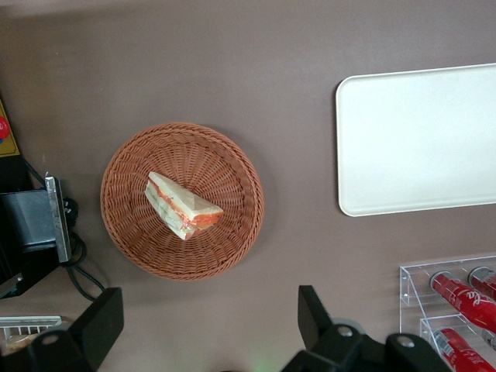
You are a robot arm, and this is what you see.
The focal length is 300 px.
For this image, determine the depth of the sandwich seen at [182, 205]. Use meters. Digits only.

0.484

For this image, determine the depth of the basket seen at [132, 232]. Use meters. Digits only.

0.580

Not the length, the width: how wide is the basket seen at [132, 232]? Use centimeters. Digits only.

29.3

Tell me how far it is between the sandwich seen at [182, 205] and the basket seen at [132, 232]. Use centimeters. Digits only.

16.3

